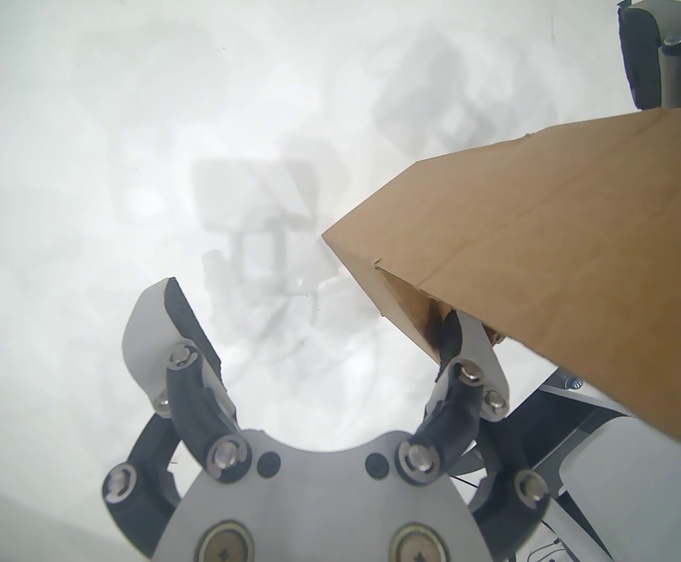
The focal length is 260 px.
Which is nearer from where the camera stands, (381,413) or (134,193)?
(134,193)

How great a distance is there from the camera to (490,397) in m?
0.076

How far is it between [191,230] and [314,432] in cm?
18.4

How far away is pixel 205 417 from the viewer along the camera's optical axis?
6.7cm

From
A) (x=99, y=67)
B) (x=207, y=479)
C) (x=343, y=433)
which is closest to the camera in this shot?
(x=207, y=479)

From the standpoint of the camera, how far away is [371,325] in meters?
0.194

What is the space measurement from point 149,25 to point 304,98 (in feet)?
0.270

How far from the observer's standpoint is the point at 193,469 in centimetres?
19.3

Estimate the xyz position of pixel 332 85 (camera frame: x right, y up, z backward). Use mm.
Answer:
(4, 112, -139)

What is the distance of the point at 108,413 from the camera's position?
0.164 m

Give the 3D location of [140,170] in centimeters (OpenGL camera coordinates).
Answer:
(-9.8, 6.1, -12.9)

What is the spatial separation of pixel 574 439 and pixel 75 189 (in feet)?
2.145

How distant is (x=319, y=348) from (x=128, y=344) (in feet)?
0.428

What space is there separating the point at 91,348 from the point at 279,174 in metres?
0.156

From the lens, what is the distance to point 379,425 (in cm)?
23.1

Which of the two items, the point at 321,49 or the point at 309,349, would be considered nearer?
the point at 321,49

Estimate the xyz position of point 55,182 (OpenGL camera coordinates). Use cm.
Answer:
(-14.0, 5.3, -12.0)

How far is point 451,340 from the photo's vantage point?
9.6cm

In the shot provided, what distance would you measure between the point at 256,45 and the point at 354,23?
56mm

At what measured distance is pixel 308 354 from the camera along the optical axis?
0.188 metres

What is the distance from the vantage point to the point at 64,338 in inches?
5.64

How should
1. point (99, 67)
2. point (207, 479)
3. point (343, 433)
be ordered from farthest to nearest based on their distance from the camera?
point (343, 433) → point (99, 67) → point (207, 479)

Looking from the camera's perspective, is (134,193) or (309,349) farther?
(309,349)
